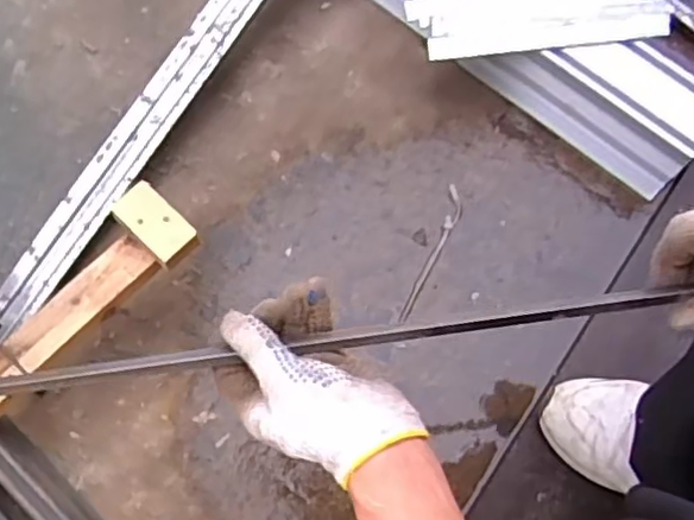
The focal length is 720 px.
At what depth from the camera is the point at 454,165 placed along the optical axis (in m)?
0.848

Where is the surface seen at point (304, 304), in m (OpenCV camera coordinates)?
(-0.030, 0.031, 0.484)

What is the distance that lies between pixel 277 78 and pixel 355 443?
0.574 meters

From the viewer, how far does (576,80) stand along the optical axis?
817mm

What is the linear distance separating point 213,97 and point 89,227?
8.68 inches

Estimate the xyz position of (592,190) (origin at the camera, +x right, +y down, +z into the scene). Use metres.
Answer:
(0.268, -0.073, 0.841)

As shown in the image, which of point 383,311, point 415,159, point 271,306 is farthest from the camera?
point 415,159

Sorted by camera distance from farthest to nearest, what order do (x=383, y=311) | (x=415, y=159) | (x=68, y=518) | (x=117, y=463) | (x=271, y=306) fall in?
1. (x=415, y=159)
2. (x=383, y=311)
3. (x=117, y=463)
4. (x=68, y=518)
5. (x=271, y=306)

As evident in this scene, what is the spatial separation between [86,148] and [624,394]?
2.080ft

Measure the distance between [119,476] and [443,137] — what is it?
51.6 centimetres

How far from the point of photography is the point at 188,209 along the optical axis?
800mm

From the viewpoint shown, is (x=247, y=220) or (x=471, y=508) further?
(x=247, y=220)

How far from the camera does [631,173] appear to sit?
837 mm

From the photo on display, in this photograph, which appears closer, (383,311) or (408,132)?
(383,311)

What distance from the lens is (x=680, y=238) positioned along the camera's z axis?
510 mm

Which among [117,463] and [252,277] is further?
[252,277]

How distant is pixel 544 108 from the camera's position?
86.0 centimetres

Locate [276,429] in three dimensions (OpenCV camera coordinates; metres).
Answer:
(-0.045, 0.107, 0.438)

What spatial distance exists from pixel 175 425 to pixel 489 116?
1.645ft

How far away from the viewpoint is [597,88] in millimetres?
814

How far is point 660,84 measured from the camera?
804 millimetres

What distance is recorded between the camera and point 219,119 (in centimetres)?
84.9

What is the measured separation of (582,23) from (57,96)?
0.595 meters
